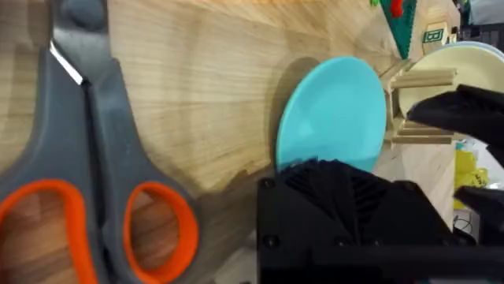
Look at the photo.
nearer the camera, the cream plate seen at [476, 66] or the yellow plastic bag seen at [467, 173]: cream plate
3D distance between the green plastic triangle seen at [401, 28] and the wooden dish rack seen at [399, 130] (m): 0.145
